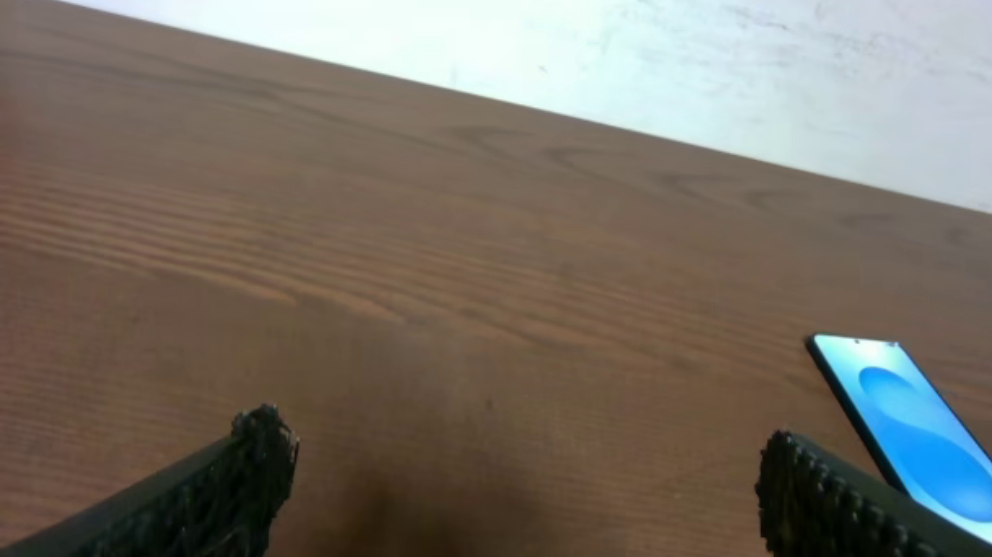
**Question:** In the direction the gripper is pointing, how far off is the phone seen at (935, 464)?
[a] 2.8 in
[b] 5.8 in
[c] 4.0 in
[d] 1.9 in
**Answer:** [b]

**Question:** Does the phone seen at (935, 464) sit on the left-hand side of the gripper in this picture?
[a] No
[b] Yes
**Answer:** [a]

